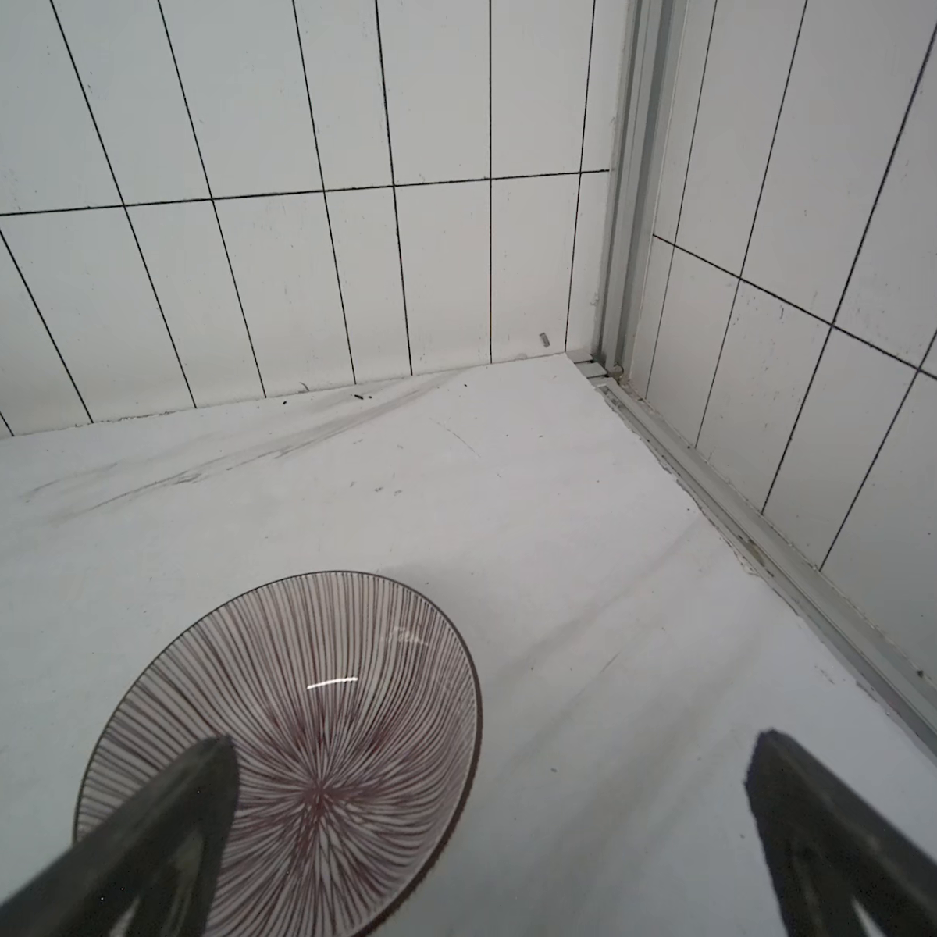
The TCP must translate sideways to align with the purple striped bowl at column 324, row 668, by 7 cm to the left.
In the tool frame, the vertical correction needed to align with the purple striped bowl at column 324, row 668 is 7 cm down.
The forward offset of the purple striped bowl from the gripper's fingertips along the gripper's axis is 9 cm.
